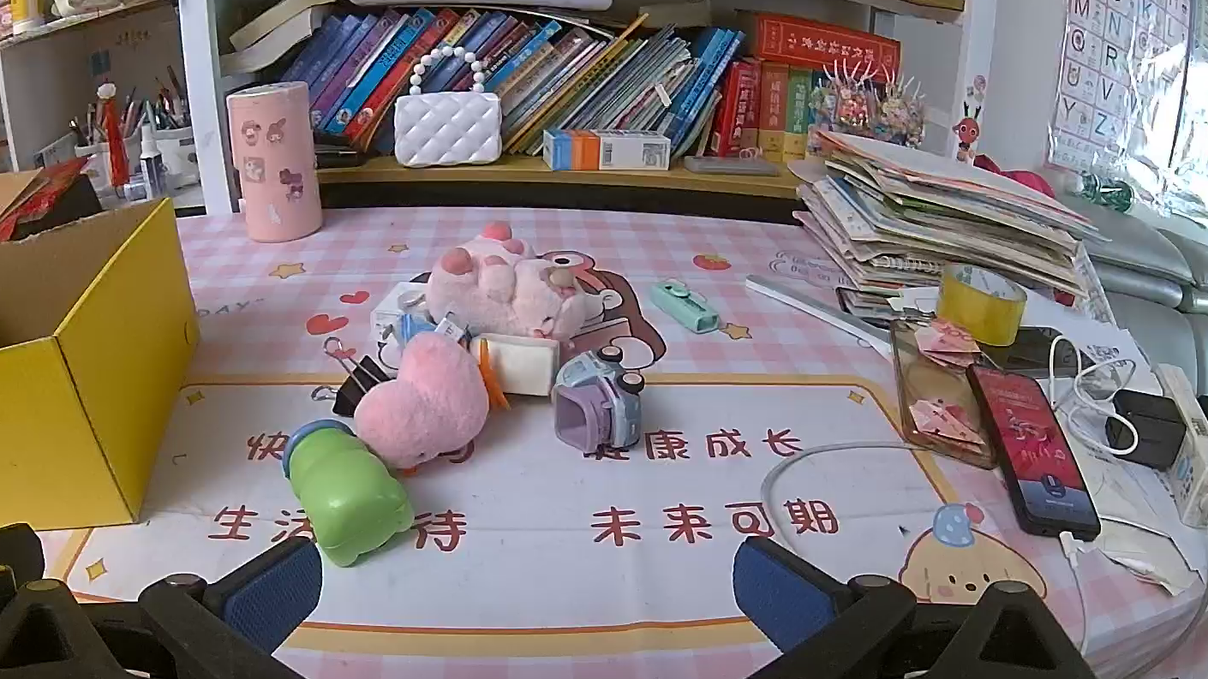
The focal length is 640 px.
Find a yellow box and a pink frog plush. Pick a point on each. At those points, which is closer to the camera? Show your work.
Yellow box: pixel (21, 372), depth: about 23.8 cm
Pink frog plush: pixel (487, 282), depth: about 41.9 cm
Compare the depths: 23.8 < 41.9
Answer: yellow box
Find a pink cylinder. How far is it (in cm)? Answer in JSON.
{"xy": [269, 120], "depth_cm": 57.2}
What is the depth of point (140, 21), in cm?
84.2
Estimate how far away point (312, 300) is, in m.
0.529
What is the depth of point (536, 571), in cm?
29.7
